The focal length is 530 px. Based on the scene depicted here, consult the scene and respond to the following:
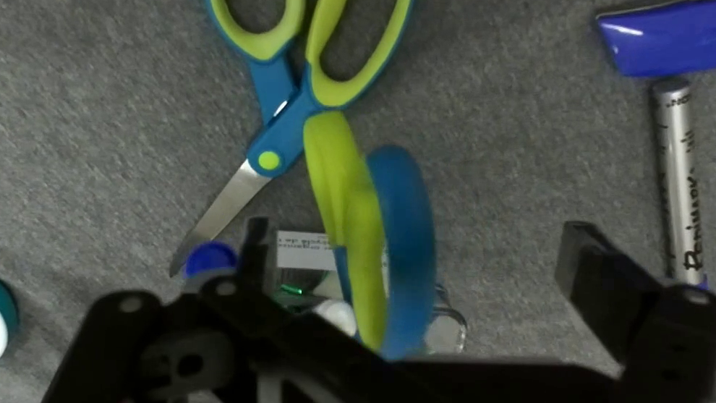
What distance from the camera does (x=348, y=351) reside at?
89 mm

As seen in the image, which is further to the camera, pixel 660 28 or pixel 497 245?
pixel 497 245

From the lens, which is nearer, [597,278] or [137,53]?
[597,278]

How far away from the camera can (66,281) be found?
292 millimetres

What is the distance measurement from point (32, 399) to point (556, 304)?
340 mm

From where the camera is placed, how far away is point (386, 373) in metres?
0.084

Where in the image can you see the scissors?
(354,223)

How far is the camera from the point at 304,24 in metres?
0.225

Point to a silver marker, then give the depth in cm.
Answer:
[679, 188], 27.7 cm

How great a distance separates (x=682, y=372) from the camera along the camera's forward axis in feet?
0.295

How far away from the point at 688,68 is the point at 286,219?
0.200 meters

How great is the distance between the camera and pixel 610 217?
11.68 inches

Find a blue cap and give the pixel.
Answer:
(210, 257)

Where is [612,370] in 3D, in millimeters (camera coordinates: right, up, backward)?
(166, -111, -363)

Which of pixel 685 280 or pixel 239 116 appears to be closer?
pixel 239 116

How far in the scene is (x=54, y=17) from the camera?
219 mm

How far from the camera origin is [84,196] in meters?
0.266

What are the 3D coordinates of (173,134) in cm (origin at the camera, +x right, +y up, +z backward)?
(-9.0, 3.2, -25.1)

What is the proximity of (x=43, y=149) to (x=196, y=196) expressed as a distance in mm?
76

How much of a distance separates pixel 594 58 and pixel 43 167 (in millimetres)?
268
